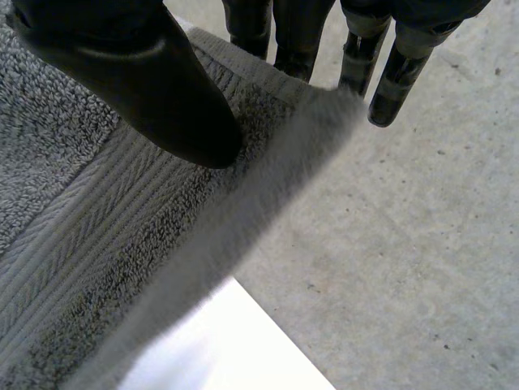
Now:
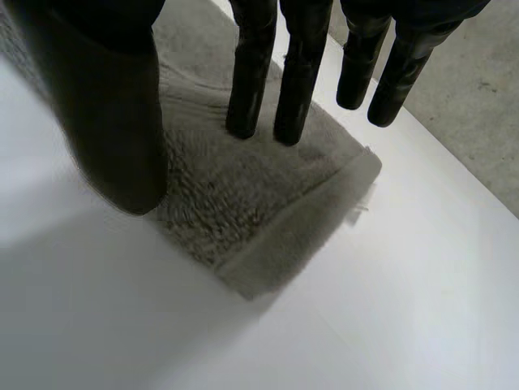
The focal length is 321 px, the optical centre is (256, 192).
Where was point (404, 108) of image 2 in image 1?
[252, 299]
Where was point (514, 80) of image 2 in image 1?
[331, 286]
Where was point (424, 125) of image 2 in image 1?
[270, 314]
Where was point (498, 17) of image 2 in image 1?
[313, 236]
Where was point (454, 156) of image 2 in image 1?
[296, 344]
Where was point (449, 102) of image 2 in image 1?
[287, 297]
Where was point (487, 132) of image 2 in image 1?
[318, 326]
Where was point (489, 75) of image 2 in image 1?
[313, 279]
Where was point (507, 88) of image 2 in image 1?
[327, 291]
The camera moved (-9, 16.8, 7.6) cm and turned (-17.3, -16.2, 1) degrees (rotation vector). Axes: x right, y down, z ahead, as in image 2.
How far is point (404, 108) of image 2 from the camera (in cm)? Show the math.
In image 1: (252, 299)
Lens distortion: small
With the camera's turn undone = (252, 299) rotated by (17.3, 16.2, -1) degrees = (344, 199)
Parallax in y = 199 - 108 = 91 px
Pixels from centre = 199 - 192 = 7 px
Depth = (focal length * move down - pixels from centre * move ahead) / parallax = (321 * 16.8 - 7 * 7.6) / 91 = (5392.8 - 53.2) / 91 = 5339.6 / 91 = 58.7 cm
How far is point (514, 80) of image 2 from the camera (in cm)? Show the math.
In image 1: (331, 286)
Lens distortion: small
With the camera's turn undone = (331, 286) rotated by (17.3, 16.2, -1) degrees = (432, 188)
Parallax in y = 188 - 80 = 108 px
Pixels from centre = 188 - 192 = -4 px
Depth = (focal length * move down - pixels from centre * move ahead) / parallax = (321 * 16.8 - (-4) * 7.6) / 108 = (5392.8 - (-30.4)) / 108 = 5423.2 / 108 = 50.2 cm
